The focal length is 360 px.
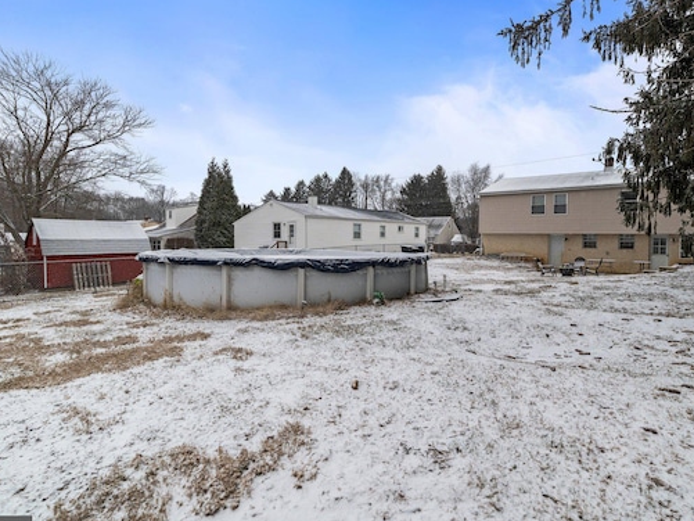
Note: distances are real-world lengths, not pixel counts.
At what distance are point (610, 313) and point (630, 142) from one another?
131 inches

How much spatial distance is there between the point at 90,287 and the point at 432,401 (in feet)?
51.7

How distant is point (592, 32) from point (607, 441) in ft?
21.7

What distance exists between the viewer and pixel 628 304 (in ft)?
24.7

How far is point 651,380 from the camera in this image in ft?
11.9

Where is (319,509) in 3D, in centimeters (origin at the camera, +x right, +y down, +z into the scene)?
(-16, 155, 228)

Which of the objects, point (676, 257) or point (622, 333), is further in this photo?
point (676, 257)

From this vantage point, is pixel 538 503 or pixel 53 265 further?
pixel 53 265

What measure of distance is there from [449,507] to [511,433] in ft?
3.25

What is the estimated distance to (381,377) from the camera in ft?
13.4

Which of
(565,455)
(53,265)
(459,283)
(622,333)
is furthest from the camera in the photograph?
(53,265)

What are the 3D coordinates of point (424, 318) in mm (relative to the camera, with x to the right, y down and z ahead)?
(1557, 1123, 6882)

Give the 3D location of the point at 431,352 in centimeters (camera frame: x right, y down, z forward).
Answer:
(120, 128, 488)

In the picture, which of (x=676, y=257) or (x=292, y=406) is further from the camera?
(x=676, y=257)

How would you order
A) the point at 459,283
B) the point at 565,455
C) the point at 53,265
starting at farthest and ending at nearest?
the point at 53,265, the point at 459,283, the point at 565,455

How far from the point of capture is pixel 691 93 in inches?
179

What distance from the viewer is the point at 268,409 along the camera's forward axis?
3.50 metres

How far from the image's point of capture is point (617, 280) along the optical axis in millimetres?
11238

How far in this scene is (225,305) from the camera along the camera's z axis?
7.76 meters

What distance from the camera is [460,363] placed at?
4407 mm

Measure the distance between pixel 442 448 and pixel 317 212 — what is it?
74.0 ft

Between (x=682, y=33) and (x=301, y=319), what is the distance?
7.88 m

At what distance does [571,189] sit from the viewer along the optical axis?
18.8m
